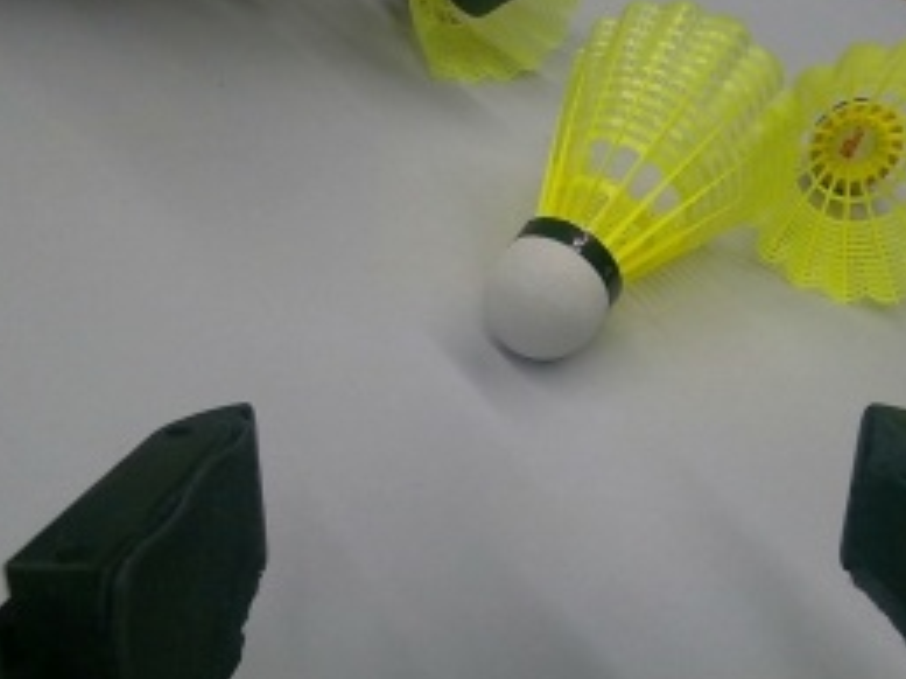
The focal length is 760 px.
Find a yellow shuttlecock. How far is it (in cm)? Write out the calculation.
Pixel: (676, 82)
Edges: (551, 156), (726, 226)
Size in pixels = √((726 − 551)² + (226 − 156)²) = 188 px
Physical size ≈ 4.4 cm
Distance = focal length × physical size ÷ size in pixels = 760 × 4.4 ÷ 188 = 17.8 cm
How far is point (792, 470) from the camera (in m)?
0.162
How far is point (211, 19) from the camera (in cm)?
26.0
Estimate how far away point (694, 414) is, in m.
0.168
